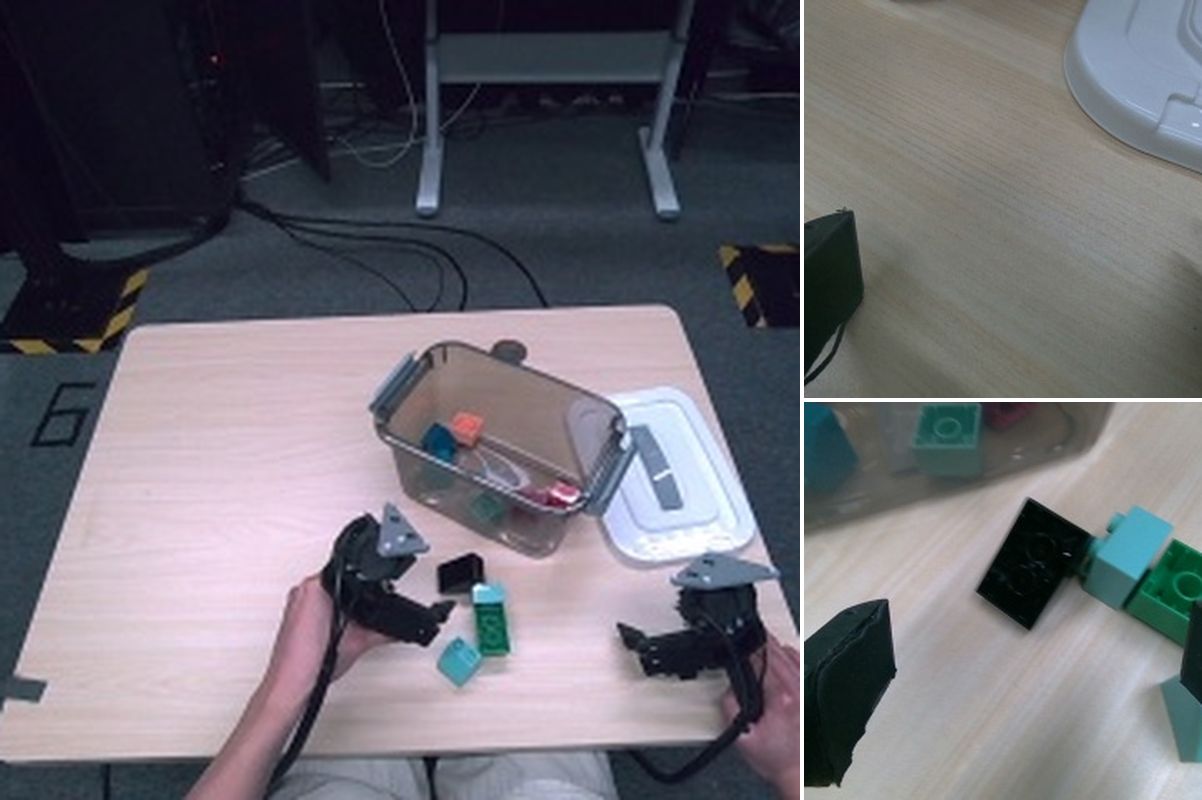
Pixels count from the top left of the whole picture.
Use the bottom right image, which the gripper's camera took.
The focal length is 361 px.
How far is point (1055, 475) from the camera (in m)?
0.20
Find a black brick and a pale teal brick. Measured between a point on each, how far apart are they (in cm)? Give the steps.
Black brick: at (1032, 565), depth ~ 15.6 cm
Pale teal brick: at (1128, 555), depth ~ 14.4 cm
Gap across the image ~ 3.8 cm
Depth gap = 15.6 - 14.4 = 1.2 cm
Total distance = sqrt(gap across the image**2 + depth gap**2) = sqrt(3.8**2 + 1.2**2) = 4.0 cm
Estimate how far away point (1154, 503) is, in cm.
19.2
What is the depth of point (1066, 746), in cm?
14.5
